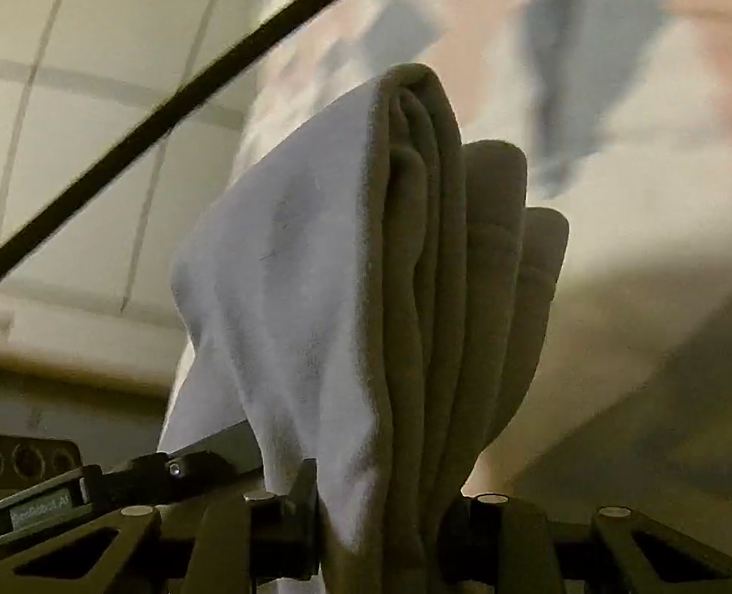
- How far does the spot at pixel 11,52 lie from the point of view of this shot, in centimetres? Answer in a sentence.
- The spot at pixel 11,52 has a depth from the camera of 173.8 centimetres.
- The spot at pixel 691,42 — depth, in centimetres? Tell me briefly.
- The spot at pixel 691,42 sits 18.0 centimetres from the camera.
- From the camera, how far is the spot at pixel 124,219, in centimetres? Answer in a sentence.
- In camera coordinates, the spot at pixel 124,219 has a depth of 209.0 centimetres.
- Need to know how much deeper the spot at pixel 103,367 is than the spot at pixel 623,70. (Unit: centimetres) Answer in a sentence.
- From the viewpoint, the spot at pixel 103,367 is farther than the spot at pixel 623,70 by approximately 202.3 centimetres.
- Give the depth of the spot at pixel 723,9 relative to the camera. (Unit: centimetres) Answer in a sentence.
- Relative to the camera, the spot at pixel 723,9 sits at a depth of 16.2 centimetres.
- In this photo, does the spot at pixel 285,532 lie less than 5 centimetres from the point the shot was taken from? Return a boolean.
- False
